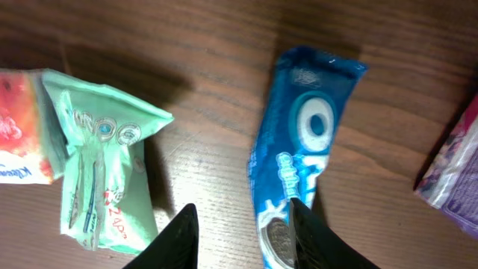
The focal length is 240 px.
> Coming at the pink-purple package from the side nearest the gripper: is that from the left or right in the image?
Left.
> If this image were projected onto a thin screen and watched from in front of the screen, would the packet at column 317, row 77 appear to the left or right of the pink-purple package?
Left.
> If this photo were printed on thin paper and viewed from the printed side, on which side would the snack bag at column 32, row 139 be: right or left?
Left.
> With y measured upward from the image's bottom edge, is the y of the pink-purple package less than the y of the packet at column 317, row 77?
Yes.
